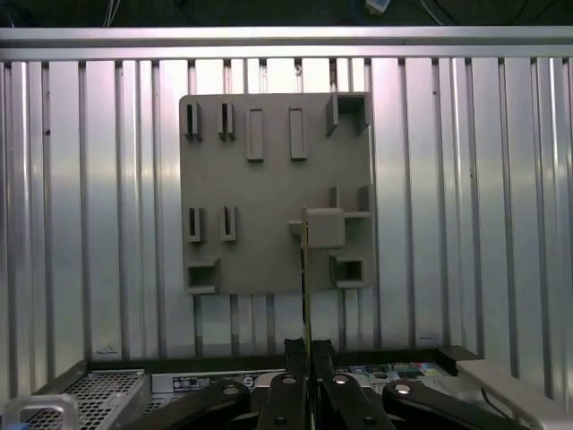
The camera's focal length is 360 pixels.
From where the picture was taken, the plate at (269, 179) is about 38 centimeters away.
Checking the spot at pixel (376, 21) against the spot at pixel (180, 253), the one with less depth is the spot at pixel (180, 253).
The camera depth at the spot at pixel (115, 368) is 38 centimeters.
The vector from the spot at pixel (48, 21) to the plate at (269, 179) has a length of 133 centimeters.
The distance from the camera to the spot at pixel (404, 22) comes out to 128 centimeters.
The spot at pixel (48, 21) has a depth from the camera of 122 centimeters.
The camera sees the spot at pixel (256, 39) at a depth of 40 centimeters.
